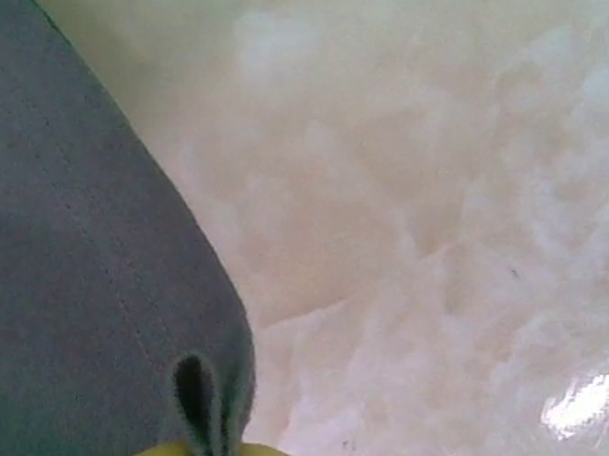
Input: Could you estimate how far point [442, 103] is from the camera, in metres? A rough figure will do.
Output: roughly 0.18 m
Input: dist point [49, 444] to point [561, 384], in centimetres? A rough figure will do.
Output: roughly 13 cm
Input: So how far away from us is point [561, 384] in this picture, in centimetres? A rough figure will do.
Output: roughly 19 cm
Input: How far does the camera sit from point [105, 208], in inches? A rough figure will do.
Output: roughly 7 in
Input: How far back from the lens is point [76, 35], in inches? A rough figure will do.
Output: roughly 7 in
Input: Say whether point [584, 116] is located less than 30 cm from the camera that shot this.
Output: yes
